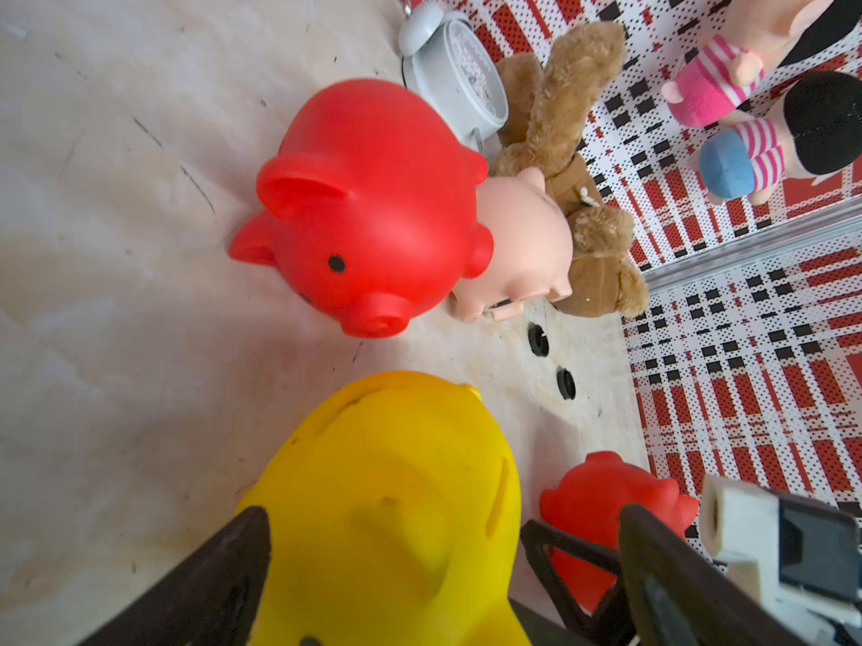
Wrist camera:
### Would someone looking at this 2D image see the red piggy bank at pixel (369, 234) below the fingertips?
No.

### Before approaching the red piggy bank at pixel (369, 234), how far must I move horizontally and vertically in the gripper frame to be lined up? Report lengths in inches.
The gripper should go 1.1 inches to the left and 2.0 inches up.

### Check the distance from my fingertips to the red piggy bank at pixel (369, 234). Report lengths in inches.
Looks like 4.0 inches.

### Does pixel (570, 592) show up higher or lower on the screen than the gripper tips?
In the picture, pixel (570, 592) appears lower than the gripper tips.

